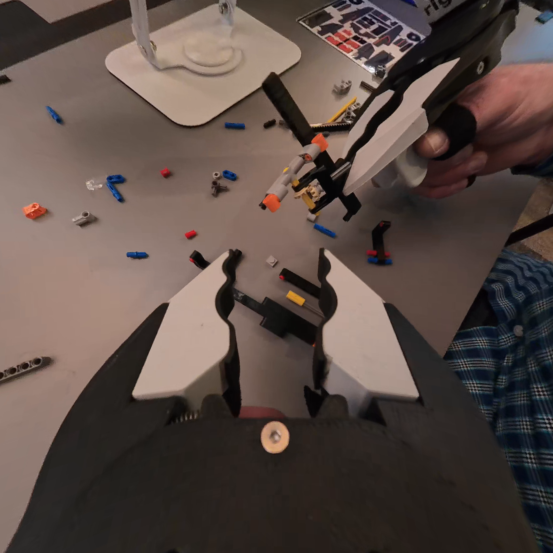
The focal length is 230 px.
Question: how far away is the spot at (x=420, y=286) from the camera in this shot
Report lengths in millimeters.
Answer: 233 millimeters

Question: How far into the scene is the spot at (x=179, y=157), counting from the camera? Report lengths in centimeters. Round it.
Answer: 26 centimeters

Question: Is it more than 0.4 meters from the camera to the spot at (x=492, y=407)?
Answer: no

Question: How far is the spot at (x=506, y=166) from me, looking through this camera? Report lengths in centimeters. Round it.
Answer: 21 centimeters

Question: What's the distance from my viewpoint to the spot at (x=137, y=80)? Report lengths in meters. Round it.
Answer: 0.29 meters

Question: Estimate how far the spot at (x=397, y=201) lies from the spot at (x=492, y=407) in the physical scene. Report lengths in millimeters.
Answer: 213 millimeters

